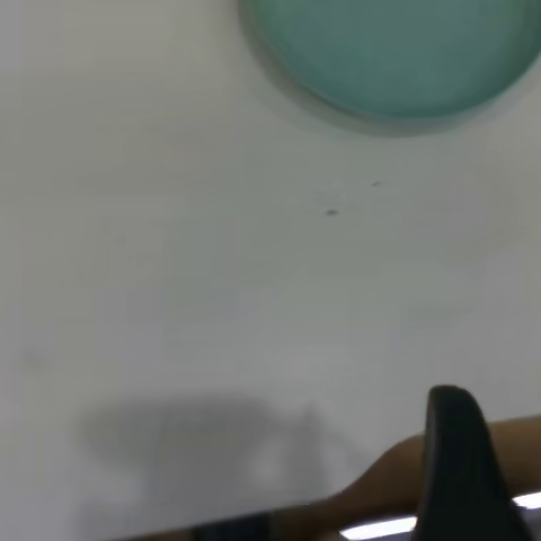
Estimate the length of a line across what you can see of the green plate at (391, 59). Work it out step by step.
Actual span ≈ 15.8 cm
Edges: (277, 59), (534, 59)
Apparent span = 534 - 277 = 257 px
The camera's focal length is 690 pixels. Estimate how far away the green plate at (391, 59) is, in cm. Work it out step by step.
Depth = focal length × actual span / apparent span = 690 × 15.8 / 257 = 42.4 cm
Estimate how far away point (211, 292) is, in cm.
39.1
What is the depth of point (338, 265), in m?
0.404
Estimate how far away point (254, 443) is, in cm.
38.1
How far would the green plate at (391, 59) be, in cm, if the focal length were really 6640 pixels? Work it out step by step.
Depth = focal length × actual span / apparent span = 6640 × 15.8 / 257 = 408.2 cm
